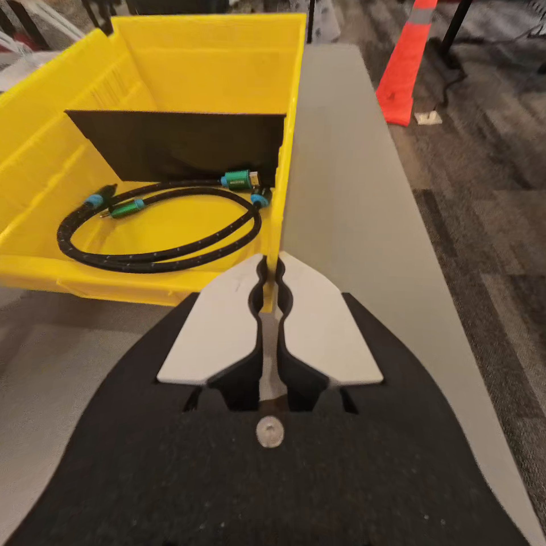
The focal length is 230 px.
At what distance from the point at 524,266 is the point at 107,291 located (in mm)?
1402

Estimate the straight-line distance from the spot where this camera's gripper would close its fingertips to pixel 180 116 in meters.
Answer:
0.148

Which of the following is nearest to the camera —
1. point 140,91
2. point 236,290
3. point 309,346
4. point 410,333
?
point 309,346

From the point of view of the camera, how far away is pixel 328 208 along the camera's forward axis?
0.784 ft

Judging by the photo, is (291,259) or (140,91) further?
(140,91)

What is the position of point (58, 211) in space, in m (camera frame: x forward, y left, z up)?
(0.196, 0.183, 0.053)

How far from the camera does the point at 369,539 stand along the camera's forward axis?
37 mm

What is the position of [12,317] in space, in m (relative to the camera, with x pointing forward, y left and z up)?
(0.189, 0.215, -0.037)

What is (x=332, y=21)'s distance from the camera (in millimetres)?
1603

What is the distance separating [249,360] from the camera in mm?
68

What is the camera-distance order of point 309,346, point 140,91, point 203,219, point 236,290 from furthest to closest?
point 140,91 > point 203,219 > point 236,290 > point 309,346

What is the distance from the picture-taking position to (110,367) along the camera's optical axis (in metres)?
0.166

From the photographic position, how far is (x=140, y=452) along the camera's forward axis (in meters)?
0.046

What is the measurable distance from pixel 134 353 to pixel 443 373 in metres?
0.187

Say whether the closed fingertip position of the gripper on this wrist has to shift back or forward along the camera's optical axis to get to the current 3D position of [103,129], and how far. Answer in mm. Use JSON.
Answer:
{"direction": "forward", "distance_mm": 60}

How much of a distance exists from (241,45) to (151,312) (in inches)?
11.59

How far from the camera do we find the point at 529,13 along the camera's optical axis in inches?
92.24

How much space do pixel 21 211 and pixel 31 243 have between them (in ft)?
0.080

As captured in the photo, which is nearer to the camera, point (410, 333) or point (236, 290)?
point (236, 290)

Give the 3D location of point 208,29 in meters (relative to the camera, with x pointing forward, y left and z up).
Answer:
(0.241, 0.068, 0.256)

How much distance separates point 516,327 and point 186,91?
3.949 ft

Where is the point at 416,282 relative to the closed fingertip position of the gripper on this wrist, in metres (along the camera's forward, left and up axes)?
(0.050, -0.121, -0.018)

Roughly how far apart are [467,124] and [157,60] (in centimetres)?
193.1

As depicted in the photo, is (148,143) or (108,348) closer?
(108,348)

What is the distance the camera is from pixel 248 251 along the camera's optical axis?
0.201 metres

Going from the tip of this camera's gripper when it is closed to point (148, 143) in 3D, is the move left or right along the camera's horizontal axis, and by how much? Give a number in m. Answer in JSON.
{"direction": "left", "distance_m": 0.114}

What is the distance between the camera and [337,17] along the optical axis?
2.513 meters
